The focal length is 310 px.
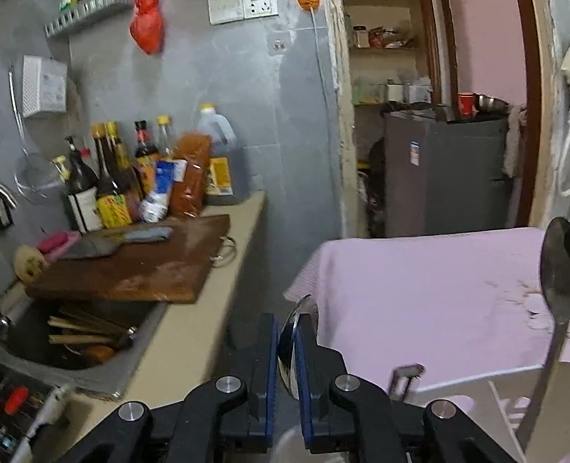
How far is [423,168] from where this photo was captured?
1.156m

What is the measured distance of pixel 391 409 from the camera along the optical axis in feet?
0.210

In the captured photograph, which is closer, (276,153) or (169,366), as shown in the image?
(169,366)

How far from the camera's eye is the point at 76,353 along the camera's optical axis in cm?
39.6

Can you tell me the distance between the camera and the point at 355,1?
1.633m

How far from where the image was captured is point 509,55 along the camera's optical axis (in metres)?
0.973

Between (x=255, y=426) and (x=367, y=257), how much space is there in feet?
1.382

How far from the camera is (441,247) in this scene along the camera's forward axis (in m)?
0.472

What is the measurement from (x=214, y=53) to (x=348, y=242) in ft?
1.870

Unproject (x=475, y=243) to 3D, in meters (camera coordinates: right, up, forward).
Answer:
(0.328, -0.017, 0.471)

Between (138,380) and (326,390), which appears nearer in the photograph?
(326,390)

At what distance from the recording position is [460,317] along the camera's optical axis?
13.19 inches

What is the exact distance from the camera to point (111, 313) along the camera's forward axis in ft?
1.484

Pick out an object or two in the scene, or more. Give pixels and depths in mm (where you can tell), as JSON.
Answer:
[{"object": "steel spoon", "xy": [293, 339]}, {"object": "pink-covered table", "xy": [440, 285], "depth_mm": 394}]

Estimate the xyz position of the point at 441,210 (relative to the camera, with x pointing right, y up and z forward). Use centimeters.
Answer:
(65.5, 9.2, 120.3)

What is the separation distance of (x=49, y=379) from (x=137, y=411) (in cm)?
27.0

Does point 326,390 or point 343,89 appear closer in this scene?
point 326,390
